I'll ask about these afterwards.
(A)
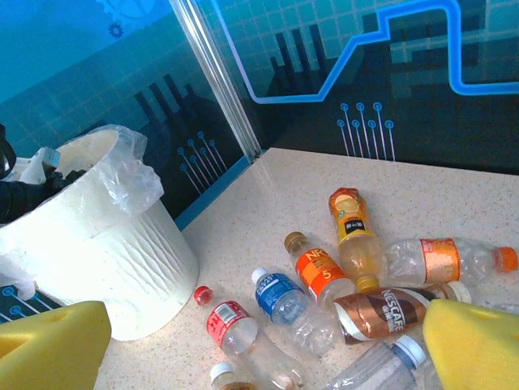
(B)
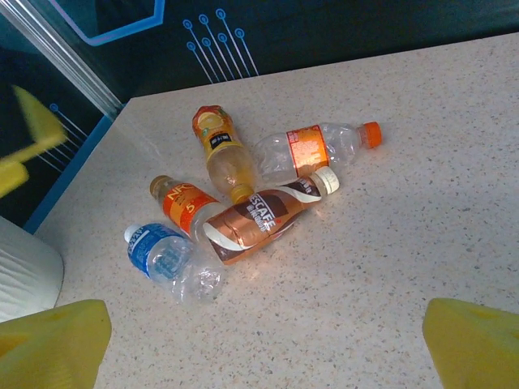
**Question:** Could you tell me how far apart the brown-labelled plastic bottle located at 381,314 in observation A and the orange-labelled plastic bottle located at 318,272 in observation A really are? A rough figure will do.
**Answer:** about 10cm

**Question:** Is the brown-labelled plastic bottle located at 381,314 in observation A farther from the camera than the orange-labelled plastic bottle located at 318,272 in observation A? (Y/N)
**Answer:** N

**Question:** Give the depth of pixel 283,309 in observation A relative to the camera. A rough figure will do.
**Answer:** about 43cm

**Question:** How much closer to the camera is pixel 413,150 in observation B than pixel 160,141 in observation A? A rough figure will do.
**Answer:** 40cm

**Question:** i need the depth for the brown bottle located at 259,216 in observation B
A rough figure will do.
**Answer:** about 34cm

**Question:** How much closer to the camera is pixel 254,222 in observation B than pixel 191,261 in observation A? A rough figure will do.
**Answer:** 27cm

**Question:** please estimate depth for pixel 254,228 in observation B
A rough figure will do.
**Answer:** about 34cm

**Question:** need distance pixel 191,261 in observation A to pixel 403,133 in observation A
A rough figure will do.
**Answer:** about 48cm

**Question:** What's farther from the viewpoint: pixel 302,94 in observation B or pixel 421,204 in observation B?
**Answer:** pixel 302,94 in observation B

